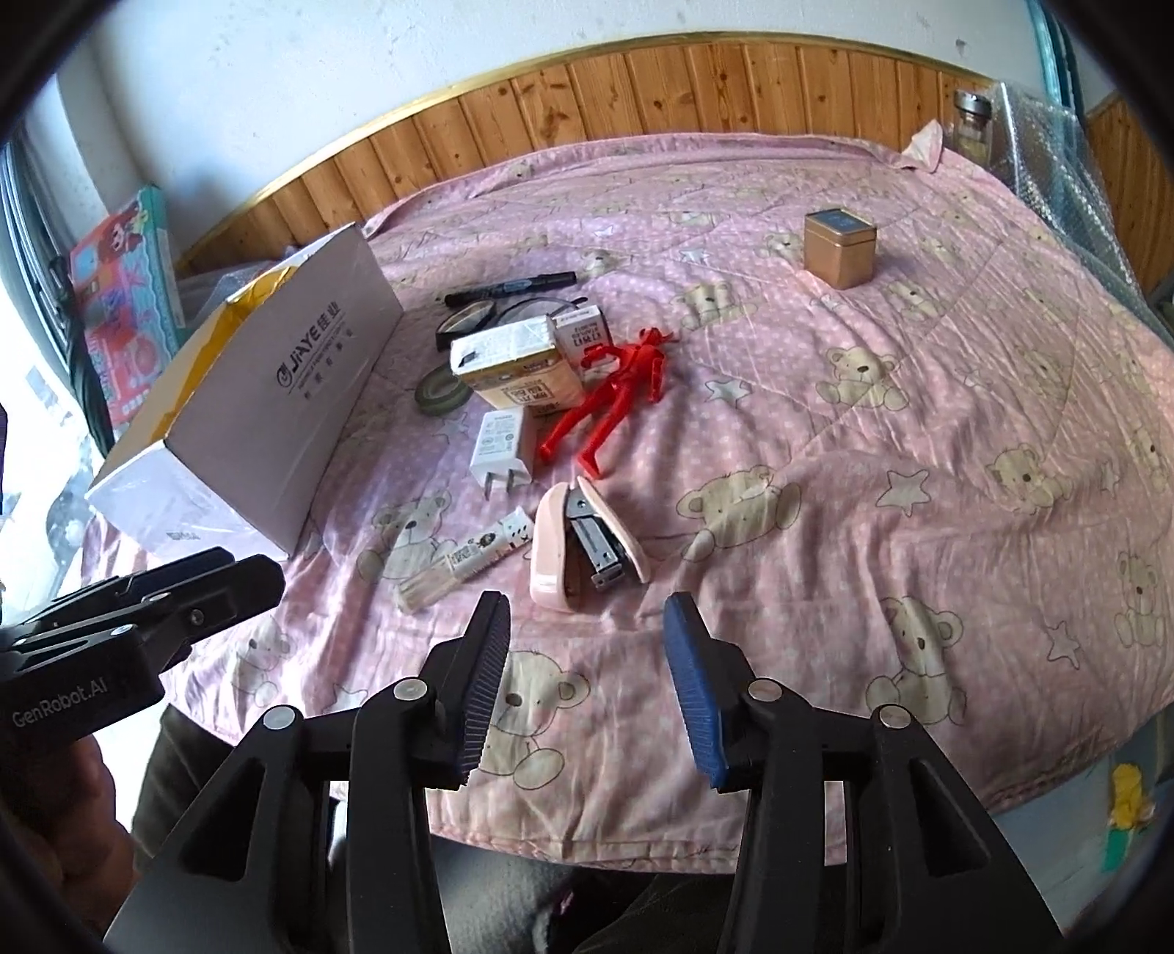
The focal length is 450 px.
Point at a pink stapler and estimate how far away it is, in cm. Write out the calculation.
Position in the image: (572, 511)
Opposite edges: (531, 560), (623, 524)
Size in pixels = sqrt((623 - 531)^2 + (560 - 524)^2) = 99 px
Physical size: about 4.2 cm
Depth = focal length * physical size / size in pixels = 450 * 4.2 / 99 = 19.1 cm
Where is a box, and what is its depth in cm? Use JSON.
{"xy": [515, 365], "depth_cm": 21.2}
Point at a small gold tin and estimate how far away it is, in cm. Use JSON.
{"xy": [837, 240], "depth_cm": 26.0}
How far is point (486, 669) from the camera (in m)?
0.09
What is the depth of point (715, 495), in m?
0.21
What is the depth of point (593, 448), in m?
0.23
